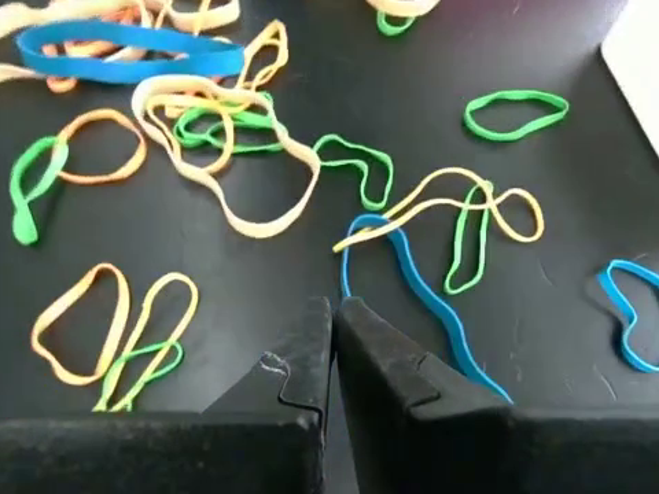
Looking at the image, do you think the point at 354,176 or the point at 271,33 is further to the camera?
the point at 271,33

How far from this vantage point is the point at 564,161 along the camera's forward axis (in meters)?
0.315

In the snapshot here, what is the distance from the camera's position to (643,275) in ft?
0.927

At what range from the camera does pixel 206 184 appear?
28.3 centimetres

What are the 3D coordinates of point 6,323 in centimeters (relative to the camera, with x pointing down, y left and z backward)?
(4.4, 18.5, -24.1)

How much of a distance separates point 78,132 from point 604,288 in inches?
13.74

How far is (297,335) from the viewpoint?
0.269 feet

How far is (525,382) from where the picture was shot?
0.254m

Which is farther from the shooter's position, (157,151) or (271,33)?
(271,33)

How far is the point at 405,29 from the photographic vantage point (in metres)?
0.348

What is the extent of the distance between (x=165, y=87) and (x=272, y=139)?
0.082 m

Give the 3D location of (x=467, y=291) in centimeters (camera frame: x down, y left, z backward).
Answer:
(2.6, -8.1, -27.2)

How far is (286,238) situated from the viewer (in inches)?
10.84

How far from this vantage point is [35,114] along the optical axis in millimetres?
296

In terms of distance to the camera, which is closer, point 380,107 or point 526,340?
point 526,340

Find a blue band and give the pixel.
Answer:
[418,302]

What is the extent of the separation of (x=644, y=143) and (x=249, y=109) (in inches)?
10.93

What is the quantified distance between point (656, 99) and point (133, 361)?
371mm
